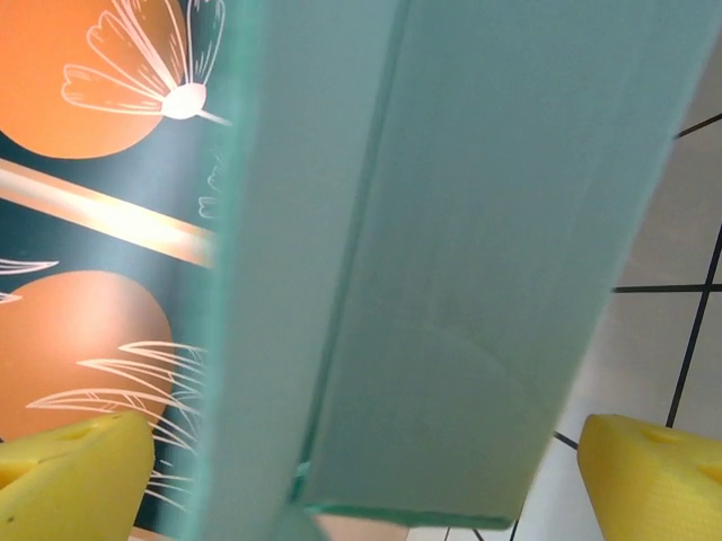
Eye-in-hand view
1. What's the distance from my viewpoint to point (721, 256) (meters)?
~0.211 meters
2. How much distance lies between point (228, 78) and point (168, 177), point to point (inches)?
~5.6 inches
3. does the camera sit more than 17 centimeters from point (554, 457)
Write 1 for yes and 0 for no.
1
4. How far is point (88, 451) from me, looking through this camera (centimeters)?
~7.4 centimeters
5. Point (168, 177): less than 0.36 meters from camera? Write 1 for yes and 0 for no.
0
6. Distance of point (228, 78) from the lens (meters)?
~0.538 meters
